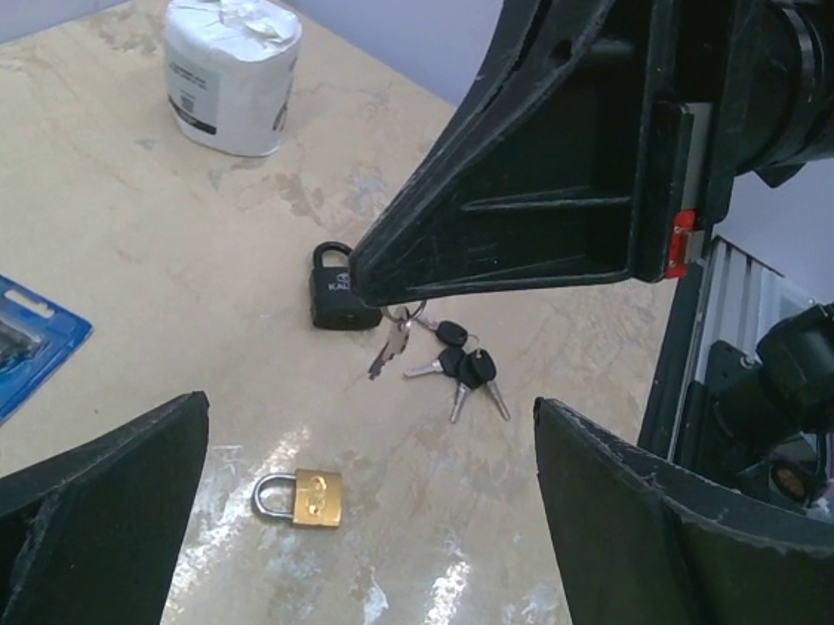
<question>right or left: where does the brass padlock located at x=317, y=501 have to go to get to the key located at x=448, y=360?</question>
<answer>right</answer>
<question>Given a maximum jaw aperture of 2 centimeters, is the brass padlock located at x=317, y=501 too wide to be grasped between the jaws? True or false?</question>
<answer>True</answer>
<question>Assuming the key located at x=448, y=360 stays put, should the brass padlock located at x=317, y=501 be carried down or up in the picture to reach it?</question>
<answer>up</answer>
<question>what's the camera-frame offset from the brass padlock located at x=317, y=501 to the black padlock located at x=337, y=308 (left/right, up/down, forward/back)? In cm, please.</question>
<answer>right 0.4; up 12.7; forward 7.6</answer>
